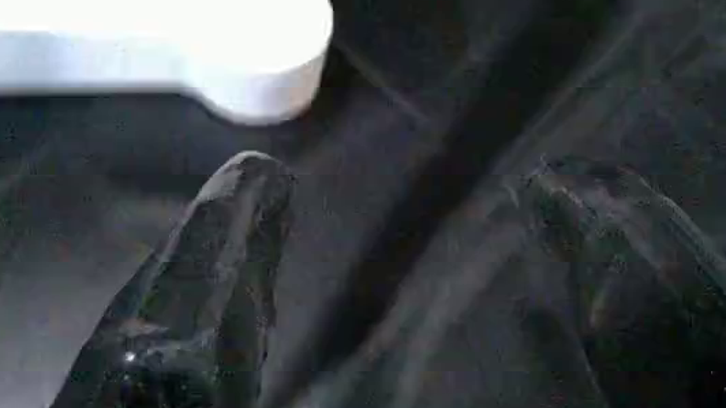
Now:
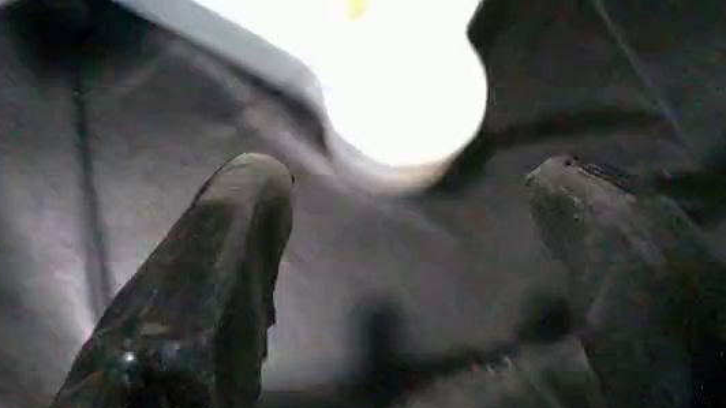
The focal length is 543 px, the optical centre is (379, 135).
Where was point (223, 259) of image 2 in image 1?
on the gripper
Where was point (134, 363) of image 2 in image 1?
on the gripper
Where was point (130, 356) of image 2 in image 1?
on the gripper
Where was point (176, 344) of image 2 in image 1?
on the gripper
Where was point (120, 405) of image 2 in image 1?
on the gripper
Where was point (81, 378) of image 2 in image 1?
on the gripper
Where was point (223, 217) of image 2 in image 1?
on the gripper
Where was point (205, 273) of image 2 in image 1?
on the gripper
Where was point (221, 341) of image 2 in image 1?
on the gripper
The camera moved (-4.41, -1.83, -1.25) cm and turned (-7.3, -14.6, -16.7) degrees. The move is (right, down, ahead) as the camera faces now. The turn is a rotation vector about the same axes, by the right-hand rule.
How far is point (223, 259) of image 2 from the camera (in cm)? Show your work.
Match in image 1: it moves with the camera, so can't triangulate
Depth by eye ≈ 6.6 cm
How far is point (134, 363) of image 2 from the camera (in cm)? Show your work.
Match in image 1: it moves with the camera, so can't triangulate
Depth by eye ≈ 5.3 cm
